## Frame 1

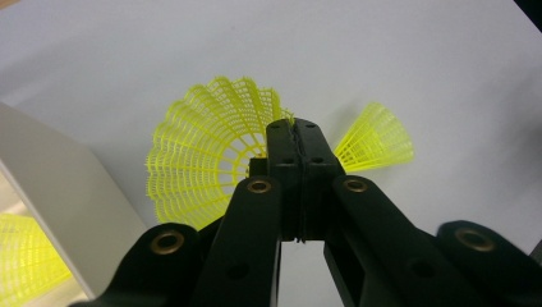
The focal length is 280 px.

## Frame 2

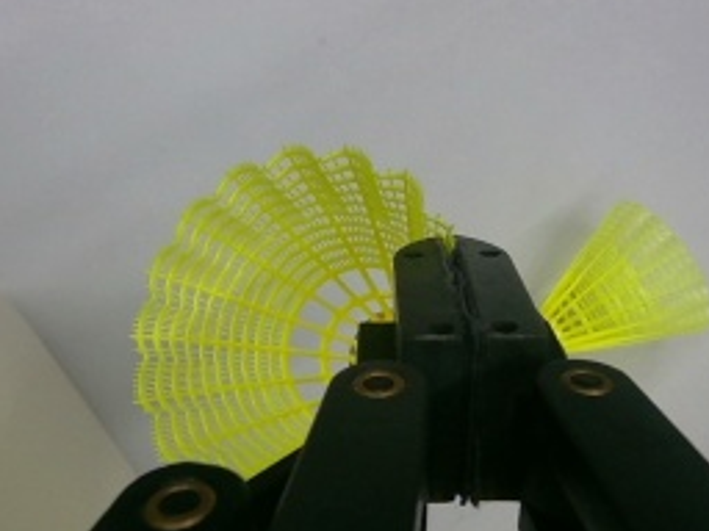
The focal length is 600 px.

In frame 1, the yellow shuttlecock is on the right.
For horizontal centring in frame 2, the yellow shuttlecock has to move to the left.
